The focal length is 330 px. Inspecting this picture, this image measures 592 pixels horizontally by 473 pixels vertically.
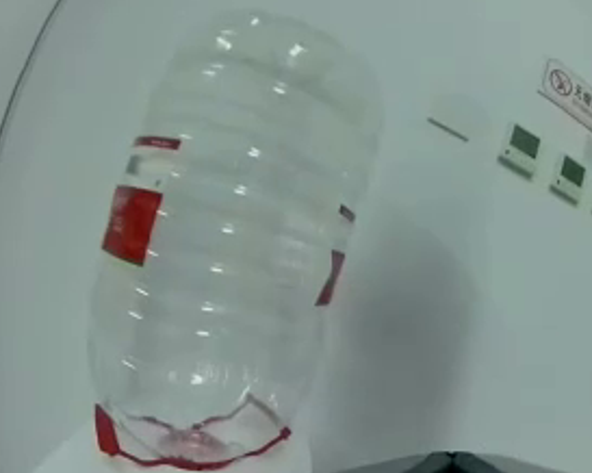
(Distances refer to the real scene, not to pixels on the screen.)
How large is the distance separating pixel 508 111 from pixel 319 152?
0.482 m

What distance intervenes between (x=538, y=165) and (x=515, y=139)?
0.244 feet

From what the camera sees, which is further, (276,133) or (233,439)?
(233,439)

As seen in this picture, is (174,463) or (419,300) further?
(419,300)

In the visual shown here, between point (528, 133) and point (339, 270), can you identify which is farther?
point (528, 133)

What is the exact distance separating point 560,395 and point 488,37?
0.796 m

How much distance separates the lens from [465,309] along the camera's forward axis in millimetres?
508

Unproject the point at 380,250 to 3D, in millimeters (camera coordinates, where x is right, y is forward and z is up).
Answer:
(133, 526, -21)

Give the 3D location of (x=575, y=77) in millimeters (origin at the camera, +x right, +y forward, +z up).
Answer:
(586, 547, 415)

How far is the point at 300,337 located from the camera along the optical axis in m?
0.312

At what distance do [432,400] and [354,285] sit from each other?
251 mm

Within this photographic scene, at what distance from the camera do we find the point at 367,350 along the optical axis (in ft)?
1.677

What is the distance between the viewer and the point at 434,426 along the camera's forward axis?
19.19 inches

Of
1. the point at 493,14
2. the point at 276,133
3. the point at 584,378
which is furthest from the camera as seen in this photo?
the point at 493,14

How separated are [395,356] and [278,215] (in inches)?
13.86

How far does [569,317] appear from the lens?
0.491m

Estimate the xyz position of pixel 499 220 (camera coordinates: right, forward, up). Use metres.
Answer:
(0.362, 0.522, 0.042)

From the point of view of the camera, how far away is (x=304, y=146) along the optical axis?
29.4cm

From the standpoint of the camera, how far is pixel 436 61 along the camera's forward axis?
1.834 ft

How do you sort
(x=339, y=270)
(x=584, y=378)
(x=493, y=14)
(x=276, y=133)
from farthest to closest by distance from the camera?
(x=493, y=14)
(x=584, y=378)
(x=339, y=270)
(x=276, y=133)

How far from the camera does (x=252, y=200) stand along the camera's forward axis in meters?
0.282

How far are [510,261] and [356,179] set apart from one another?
1.272 feet

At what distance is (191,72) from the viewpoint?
0.297 m
